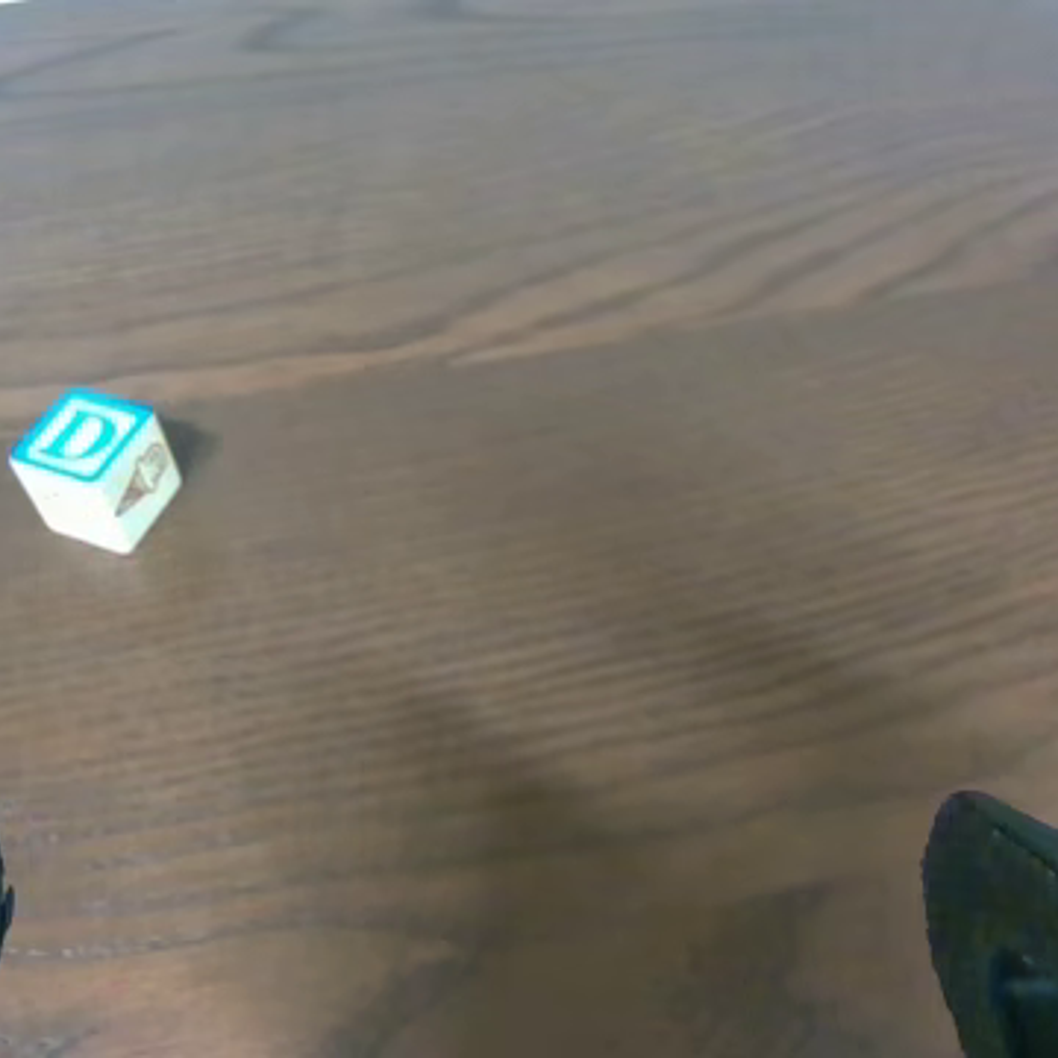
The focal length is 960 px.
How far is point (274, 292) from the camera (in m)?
0.344
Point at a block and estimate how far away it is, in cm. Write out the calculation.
Location: (95, 468)
Opposite edges: (47, 414), (155, 522)
Span in pixels = √((155 - 47)² + (522 - 414)²) = 153 px
Real span ≈ 4.2 cm
Depth = focal length × real span / span in pixels = 960 × 4.2 / 153 = 26.4 cm
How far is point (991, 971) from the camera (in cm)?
8.1
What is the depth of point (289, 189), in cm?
38.5
